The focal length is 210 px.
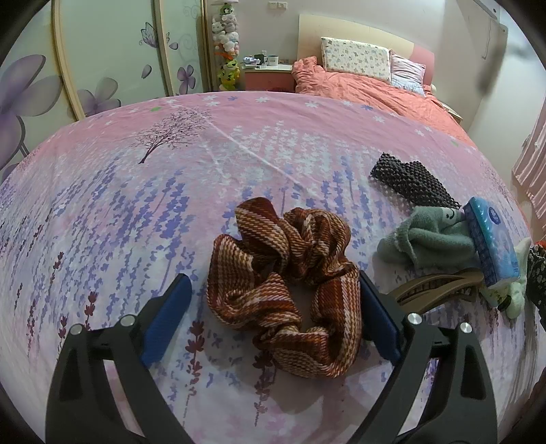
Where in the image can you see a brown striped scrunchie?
(286, 283)

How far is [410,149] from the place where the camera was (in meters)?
0.223

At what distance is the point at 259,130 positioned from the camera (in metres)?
0.222

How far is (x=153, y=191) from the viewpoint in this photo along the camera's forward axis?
0.162 metres

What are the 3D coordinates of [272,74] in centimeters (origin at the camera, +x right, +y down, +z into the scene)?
(-0.2, -125.1, 145.2)

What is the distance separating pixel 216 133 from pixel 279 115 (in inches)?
3.42

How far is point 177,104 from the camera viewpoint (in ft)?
0.938

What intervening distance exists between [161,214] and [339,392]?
0.552 ft

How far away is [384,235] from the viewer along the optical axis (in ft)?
0.463

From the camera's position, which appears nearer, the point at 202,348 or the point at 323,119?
the point at 202,348

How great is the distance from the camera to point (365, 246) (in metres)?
0.136

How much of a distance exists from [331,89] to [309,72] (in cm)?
36.0

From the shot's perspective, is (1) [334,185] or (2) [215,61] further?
(2) [215,61]

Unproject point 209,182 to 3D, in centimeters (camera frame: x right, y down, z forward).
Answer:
(-5.2, -3.3, 16.8)

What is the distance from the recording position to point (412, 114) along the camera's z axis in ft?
3.345

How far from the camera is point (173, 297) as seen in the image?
0.086 meters

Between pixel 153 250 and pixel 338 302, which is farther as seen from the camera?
pixel 153 250

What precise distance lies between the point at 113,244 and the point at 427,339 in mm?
197
